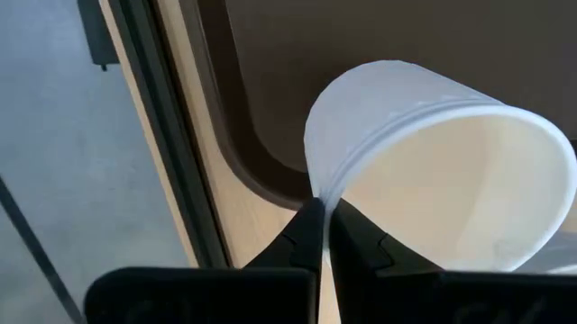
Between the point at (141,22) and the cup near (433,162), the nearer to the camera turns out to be the cup near (433,162).
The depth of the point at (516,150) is 12.1 centimetres.
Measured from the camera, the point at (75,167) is 118.6 centimetres away.
